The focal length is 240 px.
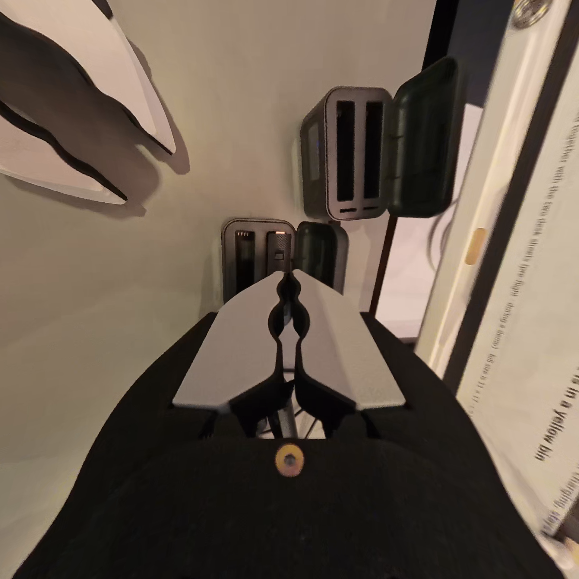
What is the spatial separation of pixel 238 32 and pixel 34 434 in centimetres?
34.0

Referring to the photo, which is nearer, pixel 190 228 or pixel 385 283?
pixel 190 228

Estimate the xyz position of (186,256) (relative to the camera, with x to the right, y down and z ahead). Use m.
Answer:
(-0.081, -0.026, 0.192)

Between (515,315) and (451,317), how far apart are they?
2.7 cm

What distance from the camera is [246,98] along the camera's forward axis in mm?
171

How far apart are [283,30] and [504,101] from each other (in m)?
0.149

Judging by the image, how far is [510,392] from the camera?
0.420ft

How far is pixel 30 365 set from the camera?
0.603 feet

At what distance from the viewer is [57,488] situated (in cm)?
22.0

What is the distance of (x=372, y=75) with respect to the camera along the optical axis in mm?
189

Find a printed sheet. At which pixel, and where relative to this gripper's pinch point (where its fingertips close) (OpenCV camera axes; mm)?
[507,282], offset (110, 5, -21)

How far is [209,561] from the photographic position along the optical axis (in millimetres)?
38

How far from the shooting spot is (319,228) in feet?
0.482

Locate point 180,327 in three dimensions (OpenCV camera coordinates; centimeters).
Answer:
(-9.3, 3.2, 20.7)

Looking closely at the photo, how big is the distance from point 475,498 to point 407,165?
0.564 feet

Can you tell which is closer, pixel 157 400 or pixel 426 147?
pixel 157 400

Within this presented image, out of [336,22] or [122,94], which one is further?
[336,22]

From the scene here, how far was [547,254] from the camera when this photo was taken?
0.367 feet
